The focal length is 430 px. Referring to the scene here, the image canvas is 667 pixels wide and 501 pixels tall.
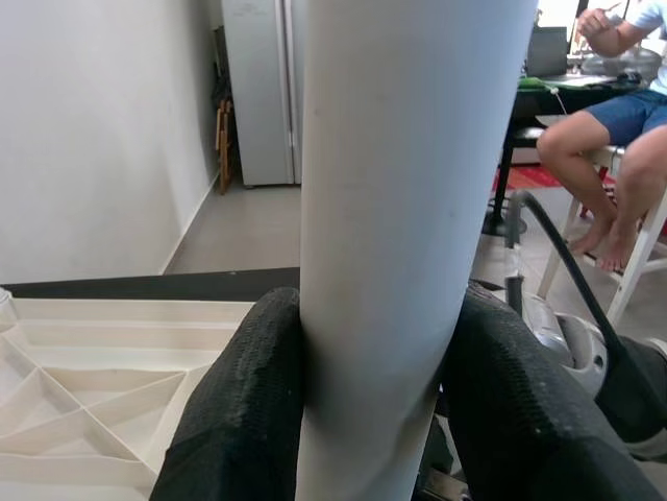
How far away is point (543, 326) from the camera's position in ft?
0.817

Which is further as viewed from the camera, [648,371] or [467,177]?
[648,371]

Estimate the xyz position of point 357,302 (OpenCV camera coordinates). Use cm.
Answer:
(0.3, 0.9, 6.8)

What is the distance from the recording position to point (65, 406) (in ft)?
1.320

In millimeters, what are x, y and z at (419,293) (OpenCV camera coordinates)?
(13, 7, 66)

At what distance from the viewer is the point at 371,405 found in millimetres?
77

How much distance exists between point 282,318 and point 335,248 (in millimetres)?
20

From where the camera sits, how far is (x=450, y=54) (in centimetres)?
5.4

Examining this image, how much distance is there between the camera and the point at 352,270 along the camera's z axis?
6.6 cm

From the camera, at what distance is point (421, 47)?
2.10 inches

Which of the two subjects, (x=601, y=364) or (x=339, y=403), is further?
(x=601, y=364)

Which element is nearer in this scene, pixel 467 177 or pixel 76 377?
pixel 467 177

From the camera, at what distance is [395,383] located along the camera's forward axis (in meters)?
0.075

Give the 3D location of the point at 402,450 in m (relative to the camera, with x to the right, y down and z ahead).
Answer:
(0.013, 0.041, 0.085)

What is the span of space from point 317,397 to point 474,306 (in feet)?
0.114

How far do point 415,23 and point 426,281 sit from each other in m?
0.036

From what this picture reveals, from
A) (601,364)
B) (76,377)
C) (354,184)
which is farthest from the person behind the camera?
(76,377)

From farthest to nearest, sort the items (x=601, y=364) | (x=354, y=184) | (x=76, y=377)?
1. (x=76, y=377)
2. (x=601, y=364)
3. (x=354, y=184)

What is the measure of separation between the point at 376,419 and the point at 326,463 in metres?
0.019

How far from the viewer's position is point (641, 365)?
246 mm

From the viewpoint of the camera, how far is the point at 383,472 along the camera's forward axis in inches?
3.37

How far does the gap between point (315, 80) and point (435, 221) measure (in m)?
0.027

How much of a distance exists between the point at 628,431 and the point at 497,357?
0.250 meters
